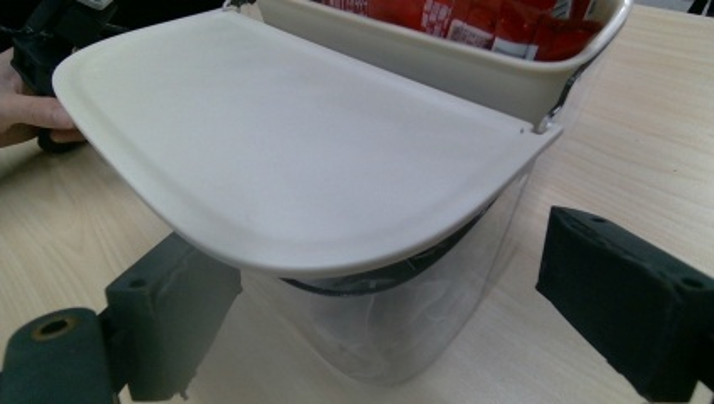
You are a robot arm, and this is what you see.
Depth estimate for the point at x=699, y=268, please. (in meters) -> Approximately 0.194 meters
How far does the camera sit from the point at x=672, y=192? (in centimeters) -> Approximately 22.6 centimeters
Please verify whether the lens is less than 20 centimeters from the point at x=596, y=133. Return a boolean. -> False
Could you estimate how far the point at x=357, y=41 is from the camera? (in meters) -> Approximately 0.120 meters
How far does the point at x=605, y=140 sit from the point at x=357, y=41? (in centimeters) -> Approximately 22.9 centimeters
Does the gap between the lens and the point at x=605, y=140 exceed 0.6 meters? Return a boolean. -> False
